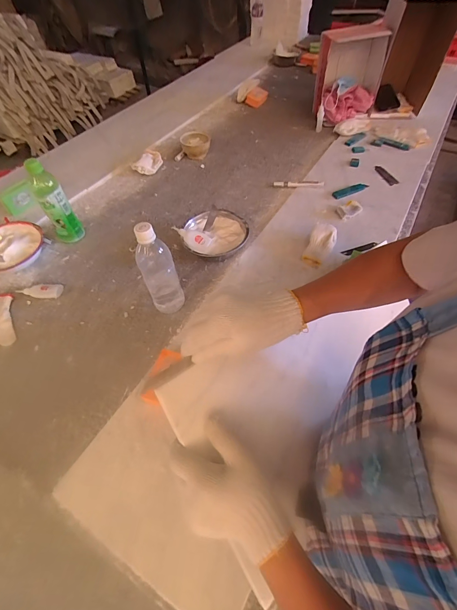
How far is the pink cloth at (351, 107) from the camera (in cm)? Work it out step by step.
Opposite edges: (321, 103), (373, 103)
Actual span ≈ 19.4 cm
Span in the image = 373 − 321 = 52 px
Focal length ≈ 300 px
Distance from the camera = focal length × actual span ÷ span in the image = 300 × 19.4 ÷ 52 = 111.9 cm
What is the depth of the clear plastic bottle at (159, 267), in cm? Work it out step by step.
Opposite edges: (138, 223), (176, 312)
Actual span ≈ 18.5 cm
Span in the image = √((176 − 138)² + (312 − 223)²) = 97 px
Distance from the camera = focal length × actual span ÷ span in the image = 300 × 18.5 ÷ 97 = 57.2 cm
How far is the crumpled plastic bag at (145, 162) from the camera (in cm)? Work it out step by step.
Opposite edges: (159, 152), (139, 173)
Actual span ≈ 9.5 cm
Span in the image = √((159 − 139)² + (173 − 152)²) = 29 px
Distance from the camera = focal length × actual span ÷ span in the image = 300 × 9.5 ÷ 29 = 98.3 cm
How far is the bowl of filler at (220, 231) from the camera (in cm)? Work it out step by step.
Opposite edges: (182, 230), (249, 230)
Actual span ≈ 16.5 cm
Span in the image = 249 − 182 = 67 px
Distance from the camera = focal length × actual span ÷ span in the image = 300 × 16.5 ÷ 67 = 73.9 cm
